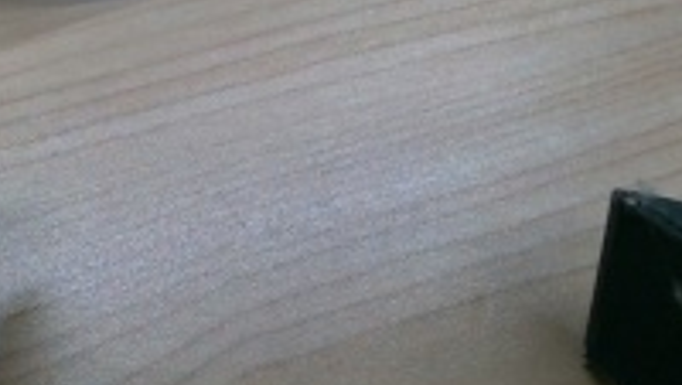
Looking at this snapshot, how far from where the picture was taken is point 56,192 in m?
0.11

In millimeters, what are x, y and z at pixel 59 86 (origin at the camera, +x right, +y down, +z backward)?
(-46, -17, -116)

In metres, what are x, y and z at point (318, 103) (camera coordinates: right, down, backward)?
(-0.004, -0.014, -0.121)

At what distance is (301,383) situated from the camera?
0.327 feet

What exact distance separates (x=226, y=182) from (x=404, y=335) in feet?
0.11

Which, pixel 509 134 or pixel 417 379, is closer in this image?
pixel 417 379

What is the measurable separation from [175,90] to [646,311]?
7.4 centimetres

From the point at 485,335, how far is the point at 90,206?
2.35 inches

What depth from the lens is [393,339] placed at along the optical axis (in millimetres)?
105

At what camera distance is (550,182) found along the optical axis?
0.12 meters

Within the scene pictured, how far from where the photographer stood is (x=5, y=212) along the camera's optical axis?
104 mm

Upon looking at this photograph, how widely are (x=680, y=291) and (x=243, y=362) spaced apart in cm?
5.2

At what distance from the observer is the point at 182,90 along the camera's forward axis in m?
0.12

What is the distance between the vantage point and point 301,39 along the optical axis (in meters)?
0.13

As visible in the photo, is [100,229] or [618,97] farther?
[618,97]

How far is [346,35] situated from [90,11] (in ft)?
0.15

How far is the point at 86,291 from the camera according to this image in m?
0.10

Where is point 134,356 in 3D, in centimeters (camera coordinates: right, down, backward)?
(-2.8, 2.2, -9.8)

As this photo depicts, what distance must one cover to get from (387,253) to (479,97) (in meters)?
0.03

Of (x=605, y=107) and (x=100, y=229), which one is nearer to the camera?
(x=100, y=229)

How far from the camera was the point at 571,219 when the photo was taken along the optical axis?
11.8 cm
